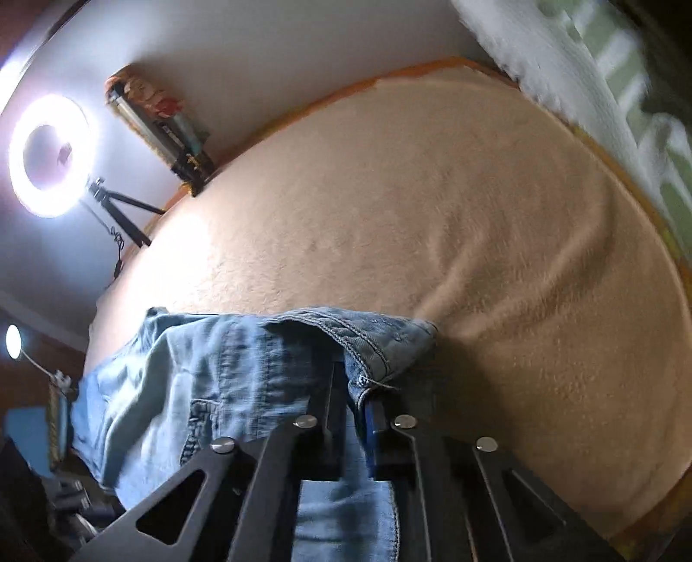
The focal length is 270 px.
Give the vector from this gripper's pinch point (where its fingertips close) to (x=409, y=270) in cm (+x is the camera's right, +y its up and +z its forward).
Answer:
(2.6, 4.8, -1.7)

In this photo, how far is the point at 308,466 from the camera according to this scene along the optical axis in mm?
67

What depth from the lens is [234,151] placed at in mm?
430

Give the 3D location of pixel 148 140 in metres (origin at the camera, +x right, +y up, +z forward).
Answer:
(-0.369, 0.291, 0.328)

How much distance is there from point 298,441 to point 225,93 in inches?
20.54

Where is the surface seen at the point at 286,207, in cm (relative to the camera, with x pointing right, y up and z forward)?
(-4.2, 6.3, 17.9)

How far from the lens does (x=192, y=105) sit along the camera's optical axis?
1.087ft

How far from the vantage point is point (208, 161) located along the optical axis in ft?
1.32

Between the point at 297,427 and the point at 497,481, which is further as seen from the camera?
the point at 297,427

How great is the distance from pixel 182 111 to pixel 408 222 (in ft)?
1.61

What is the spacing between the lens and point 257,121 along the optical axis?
1.292 feet

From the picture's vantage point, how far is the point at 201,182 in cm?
38.2

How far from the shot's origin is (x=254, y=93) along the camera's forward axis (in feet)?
1.14

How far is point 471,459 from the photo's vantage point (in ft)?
0.20

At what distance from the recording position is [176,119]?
31.8 cm

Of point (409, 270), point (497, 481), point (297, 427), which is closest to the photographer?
point (497, 481)

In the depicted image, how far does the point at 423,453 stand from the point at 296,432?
3.9 centimetres

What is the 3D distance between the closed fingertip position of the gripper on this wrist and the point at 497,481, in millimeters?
89

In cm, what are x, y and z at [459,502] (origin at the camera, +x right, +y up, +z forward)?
(2.7, -4.9, 4.5)

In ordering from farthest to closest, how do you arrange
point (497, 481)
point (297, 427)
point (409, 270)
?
point (409, 270) → point (297, 427) → point (497, 481)

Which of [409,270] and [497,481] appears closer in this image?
[497,481]

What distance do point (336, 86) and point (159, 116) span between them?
313 mm

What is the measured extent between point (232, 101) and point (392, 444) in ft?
1.75

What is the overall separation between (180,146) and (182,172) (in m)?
0.05
